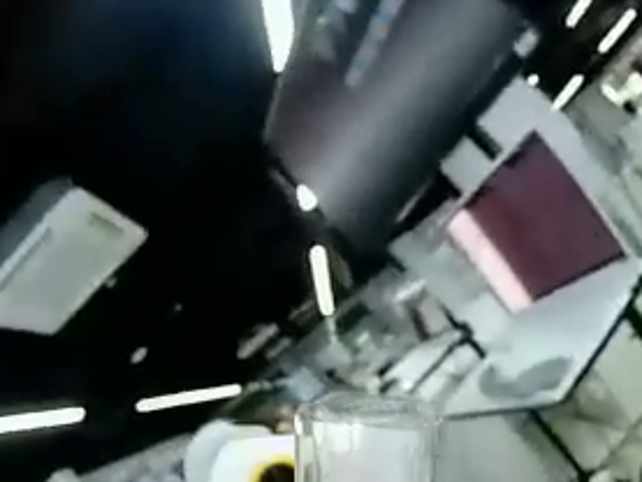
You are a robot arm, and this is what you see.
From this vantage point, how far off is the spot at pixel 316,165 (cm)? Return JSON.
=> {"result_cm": 96.8}
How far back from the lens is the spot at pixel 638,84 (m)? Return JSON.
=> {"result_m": 3.983}
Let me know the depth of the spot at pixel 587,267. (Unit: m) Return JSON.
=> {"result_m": 0.643}
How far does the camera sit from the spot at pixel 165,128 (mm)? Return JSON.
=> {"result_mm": 2628}
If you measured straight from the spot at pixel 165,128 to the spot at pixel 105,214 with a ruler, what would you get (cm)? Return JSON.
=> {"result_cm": 59.9}
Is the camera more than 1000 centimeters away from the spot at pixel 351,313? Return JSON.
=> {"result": false}
